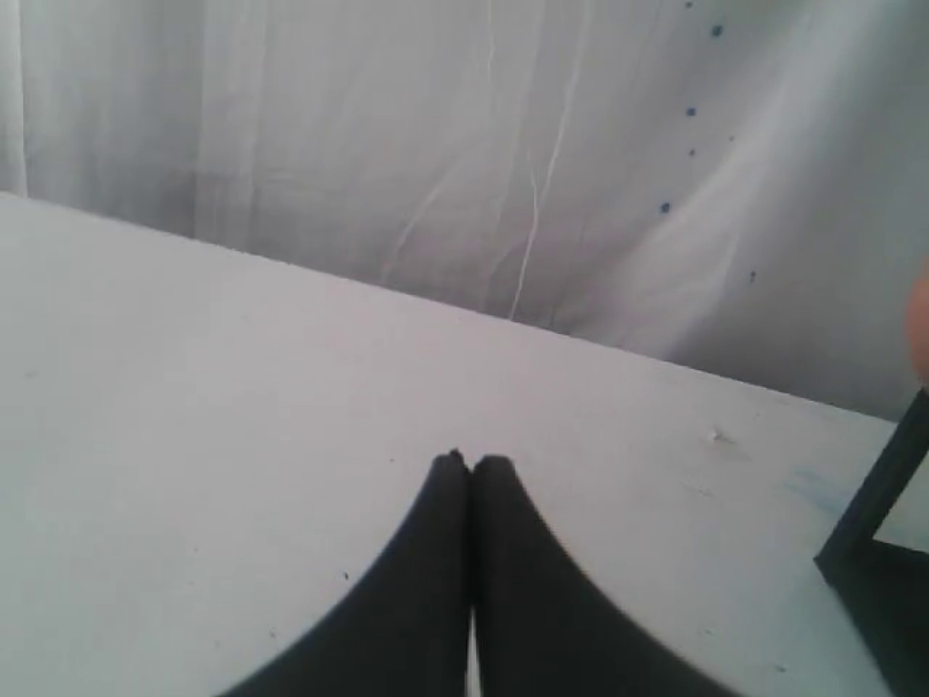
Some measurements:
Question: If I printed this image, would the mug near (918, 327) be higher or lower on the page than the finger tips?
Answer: higher

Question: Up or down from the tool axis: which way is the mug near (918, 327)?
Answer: down

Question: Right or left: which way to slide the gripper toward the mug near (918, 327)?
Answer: right

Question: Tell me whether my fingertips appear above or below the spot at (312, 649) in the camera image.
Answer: above

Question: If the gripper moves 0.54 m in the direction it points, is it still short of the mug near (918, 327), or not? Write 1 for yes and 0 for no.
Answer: 0

